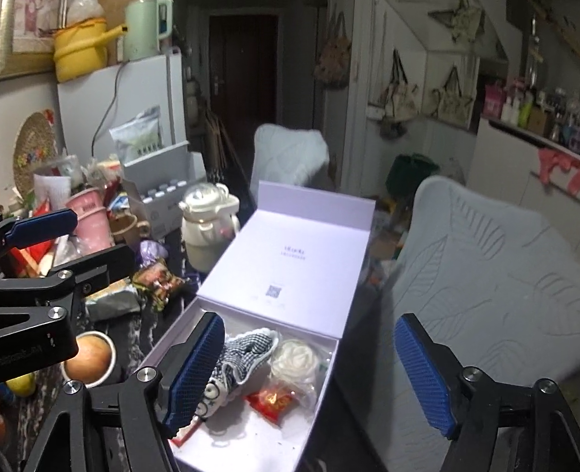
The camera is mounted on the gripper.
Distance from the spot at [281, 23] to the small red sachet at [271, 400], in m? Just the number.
4.075
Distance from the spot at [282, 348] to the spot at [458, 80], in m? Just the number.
2.471
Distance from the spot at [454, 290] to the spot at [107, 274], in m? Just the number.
0.494
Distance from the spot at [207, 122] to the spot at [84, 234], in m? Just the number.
0.974
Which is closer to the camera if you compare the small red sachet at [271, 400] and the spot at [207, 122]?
small red sachet at [271, 400]
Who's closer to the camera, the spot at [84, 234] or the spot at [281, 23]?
spot at [84, 234]
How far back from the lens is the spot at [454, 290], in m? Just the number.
0.428
